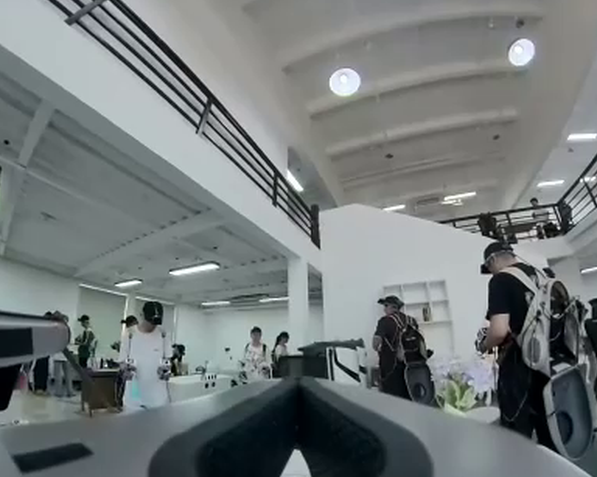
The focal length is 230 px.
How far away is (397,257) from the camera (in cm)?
395.8

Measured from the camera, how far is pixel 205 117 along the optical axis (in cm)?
239.6

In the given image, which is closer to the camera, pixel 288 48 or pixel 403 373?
pixel 403 373

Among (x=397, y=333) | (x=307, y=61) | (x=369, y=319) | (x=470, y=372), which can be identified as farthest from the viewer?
(x=307, y=61)

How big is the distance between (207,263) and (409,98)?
237.85 inches

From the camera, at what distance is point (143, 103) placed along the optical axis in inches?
64.16

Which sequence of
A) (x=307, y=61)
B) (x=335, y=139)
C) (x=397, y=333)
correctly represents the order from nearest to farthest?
1. (x=397, y=333)
2. (x=307, y=61)
3. (x=335, y=139)

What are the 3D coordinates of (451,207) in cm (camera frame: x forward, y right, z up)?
(842.1, 605.7, 133.4)

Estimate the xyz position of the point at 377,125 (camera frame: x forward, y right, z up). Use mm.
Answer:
(6059, 2139, 3148)

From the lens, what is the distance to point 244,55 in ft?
11.770

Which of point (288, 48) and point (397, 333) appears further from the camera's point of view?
point (288, 48)

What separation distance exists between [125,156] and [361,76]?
5214 mm

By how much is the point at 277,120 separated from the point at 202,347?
22.668 feet

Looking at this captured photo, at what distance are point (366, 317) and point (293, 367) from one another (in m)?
2.231

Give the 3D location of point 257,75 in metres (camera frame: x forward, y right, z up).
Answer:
(3.885, -0.741, 3.008)

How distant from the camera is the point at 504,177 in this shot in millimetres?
6707

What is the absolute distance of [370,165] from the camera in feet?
23.959

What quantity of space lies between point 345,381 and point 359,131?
6192 millimetres

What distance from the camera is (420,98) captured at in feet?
17.051

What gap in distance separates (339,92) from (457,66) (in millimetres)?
3248

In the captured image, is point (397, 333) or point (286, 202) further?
point (286, 202)

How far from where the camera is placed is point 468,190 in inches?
301.65

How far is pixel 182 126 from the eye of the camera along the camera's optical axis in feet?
6.632
